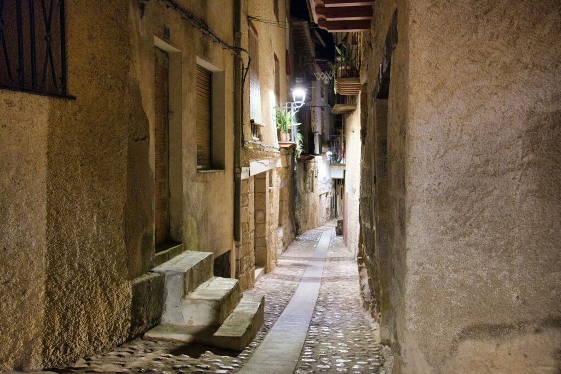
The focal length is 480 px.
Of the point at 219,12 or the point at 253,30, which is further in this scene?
the point at 253,30

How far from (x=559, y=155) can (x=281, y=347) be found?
3635 mm

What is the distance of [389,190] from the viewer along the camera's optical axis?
3.33 meters

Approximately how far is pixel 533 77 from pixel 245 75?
21.6ft

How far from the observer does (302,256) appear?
46.6 ft

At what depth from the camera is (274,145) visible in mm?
12211

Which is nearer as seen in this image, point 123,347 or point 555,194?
point 555,194

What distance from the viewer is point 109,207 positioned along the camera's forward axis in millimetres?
3883

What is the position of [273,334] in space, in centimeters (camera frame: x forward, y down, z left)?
(571, 174, 8)

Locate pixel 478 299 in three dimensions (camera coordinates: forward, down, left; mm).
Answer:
(2287, 530, -935)

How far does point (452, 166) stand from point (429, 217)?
0.87 ft

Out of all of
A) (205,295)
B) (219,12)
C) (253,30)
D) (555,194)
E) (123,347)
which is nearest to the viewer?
(555,194)

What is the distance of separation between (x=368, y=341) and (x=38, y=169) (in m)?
3.64

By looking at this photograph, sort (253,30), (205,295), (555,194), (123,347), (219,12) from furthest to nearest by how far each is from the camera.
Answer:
(253,30)
(219,12)
(205,295)
(123,347)
(555,194)

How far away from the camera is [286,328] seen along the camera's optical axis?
237 inches

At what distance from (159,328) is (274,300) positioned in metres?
3.81

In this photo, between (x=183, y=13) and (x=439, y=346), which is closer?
(x=439, y=346)

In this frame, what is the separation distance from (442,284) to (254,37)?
8.36 m

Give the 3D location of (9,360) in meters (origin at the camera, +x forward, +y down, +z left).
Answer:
(3.05, 1.09, 1.71)

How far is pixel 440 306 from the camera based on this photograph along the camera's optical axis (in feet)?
7.59

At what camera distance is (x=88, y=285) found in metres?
3.67

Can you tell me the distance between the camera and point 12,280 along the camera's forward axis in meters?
3.06

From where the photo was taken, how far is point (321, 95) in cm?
2722
